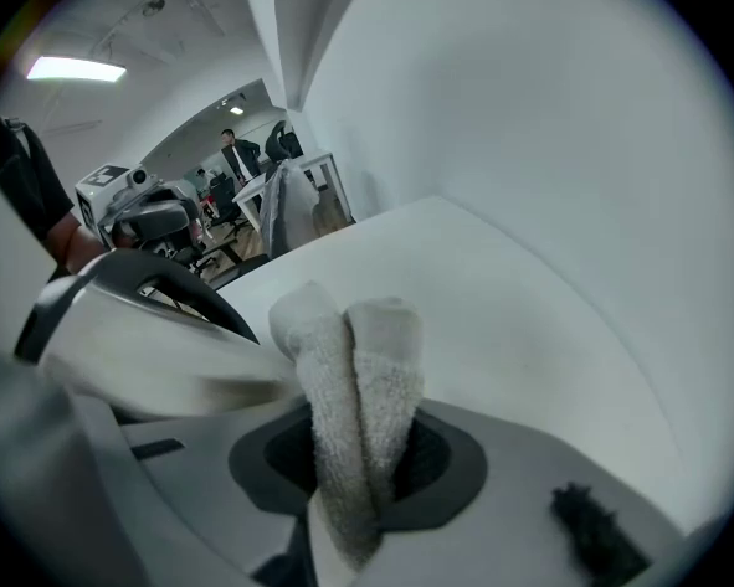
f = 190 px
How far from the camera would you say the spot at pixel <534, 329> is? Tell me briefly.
From where the picture was taken, the spot at pixel <534, 329> is about 16.3cm away.
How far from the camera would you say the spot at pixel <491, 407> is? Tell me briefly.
From where the picture was taken, the spot at pixel <491, 407> is about 13.5cm away.
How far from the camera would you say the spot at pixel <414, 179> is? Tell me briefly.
From where the picture was taken, the spot at pixel <414, 179> is about 47.4cm away.
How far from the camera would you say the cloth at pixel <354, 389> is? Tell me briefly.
From where the picture was taken, the cloth at pixel <354, 389> is about 6.9cm away.
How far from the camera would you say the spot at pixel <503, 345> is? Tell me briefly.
From where the picture was taken, the spot at pixel <503, 345> is about 16.5cm away.
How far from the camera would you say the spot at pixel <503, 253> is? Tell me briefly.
From where the picture was taken, the spot at pixel <503, 253> is about 23.4cm away.
